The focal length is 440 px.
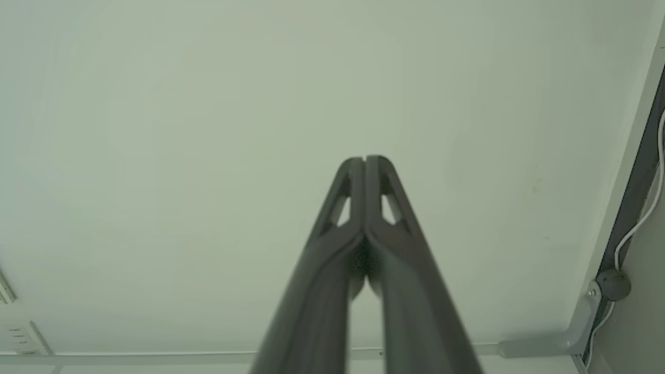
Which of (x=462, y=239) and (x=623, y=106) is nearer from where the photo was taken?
(x=623, y=106)

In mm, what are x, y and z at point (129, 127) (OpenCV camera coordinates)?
(-310, -92, 668)

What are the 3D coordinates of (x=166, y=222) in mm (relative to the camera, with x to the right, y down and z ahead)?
(-285, 59, 771)

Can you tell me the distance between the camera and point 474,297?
0.863m

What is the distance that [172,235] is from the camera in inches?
30.97

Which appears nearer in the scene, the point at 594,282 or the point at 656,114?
the point at 656,114

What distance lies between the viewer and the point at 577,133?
65.7 cm

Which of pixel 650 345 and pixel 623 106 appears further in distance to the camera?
pixel 650 345

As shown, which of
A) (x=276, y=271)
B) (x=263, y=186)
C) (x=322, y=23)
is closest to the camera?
(x=322, y=23)

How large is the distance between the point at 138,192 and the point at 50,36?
0.269m

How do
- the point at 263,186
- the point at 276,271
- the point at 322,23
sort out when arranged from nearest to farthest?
1. the point at 322,23
2. the point at 263,186
3. the point at 276,271

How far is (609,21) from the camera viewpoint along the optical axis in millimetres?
557

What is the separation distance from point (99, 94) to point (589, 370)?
1.015 metres

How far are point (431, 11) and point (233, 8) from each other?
10.41 inches

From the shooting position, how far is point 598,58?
1.932ft

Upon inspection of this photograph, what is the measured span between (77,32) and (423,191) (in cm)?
56.5

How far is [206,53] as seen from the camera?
1.963ft

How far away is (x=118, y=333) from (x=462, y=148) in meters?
0.778

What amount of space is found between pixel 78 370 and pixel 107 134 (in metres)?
0.561

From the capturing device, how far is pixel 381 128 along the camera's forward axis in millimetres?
660

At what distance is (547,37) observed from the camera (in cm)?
57.2

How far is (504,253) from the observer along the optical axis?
2.621 feet

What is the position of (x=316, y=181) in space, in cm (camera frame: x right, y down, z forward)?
(-2.5, -0.9, 71.6)
